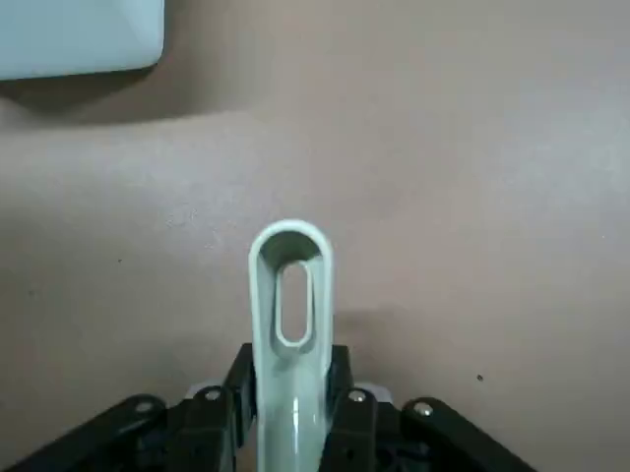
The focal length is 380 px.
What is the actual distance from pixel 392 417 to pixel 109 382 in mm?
190

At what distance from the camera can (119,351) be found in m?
0.23

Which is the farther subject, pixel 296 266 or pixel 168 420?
pixel 296 266

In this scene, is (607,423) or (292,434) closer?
(292,434)

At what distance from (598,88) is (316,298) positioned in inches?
10.03

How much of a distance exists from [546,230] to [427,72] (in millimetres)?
132

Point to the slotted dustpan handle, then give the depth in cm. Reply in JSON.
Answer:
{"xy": [291, 393], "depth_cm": 14.7}

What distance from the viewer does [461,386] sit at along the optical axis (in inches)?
8.70

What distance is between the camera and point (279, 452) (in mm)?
142

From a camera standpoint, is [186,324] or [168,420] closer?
[168,420]

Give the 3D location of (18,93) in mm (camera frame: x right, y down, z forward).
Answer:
(-209, -103, 265)

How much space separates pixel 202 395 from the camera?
0.11 meters

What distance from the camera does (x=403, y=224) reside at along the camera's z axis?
0.24 meters

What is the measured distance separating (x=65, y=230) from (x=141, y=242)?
51 mm

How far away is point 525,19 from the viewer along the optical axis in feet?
0.88

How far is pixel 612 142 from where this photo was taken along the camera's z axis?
0.25 m

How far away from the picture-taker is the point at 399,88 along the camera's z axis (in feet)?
0.85

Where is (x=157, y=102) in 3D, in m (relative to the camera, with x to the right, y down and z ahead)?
(-0.109, -0.096, 0.262)
